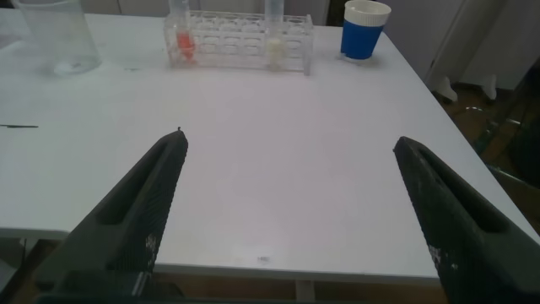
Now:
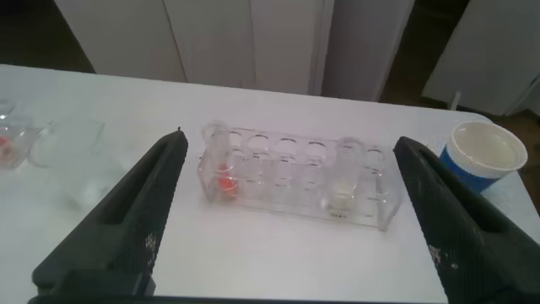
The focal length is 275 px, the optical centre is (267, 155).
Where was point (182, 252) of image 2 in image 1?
[152, 90]
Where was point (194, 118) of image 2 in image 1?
[156, 33]
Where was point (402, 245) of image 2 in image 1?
[321, 80]
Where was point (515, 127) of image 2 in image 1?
hidden
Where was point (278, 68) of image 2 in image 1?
hidden
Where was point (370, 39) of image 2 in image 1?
hidden
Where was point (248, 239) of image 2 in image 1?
[206, 82]
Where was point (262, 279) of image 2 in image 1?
[218, 98]
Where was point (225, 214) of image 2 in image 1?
[186, 73]
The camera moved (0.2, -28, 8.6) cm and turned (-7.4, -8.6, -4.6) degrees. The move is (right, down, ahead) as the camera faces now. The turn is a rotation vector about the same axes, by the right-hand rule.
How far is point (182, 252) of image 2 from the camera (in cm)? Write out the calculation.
Same point in image 1: (152, 90)
Lens distortion: small
Without the rotation = (152, 90) rotated by (7.4, 8.6, 4.6) degrees = (201, 48)
Shift in y = 48 − 252 = -204 px
Pixels from centre = 48 − 155 = -107 px
Depth = (focal length × move down − pixels from centre × move ahead) / shift = (275 × (-28) − (-107) × 8.6) / (-204) = (-7700 − (-920.2)) / (-204) = -6779.8 / (-204) = 33.2 cm
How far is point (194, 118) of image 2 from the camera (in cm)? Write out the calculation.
Same point in image 1: (156, 33)
Lens distortion: small
Without the rotation = (156, 33) rotated by (7.4, 8.6, 4.6) degrees = (207, -13)
Shift in y = -13 − 118 = -131 px
Pixels from centre = -13 − 155 = -168 px
Depth = (focal length × move down − pixels from centre × move ahead) / shift = (275 × (-28) − (-168) × 8.6) / (-131) = (-7700 − (-1444.8)) / (-131) = -6255.2 / (-131) = 47.7 cm
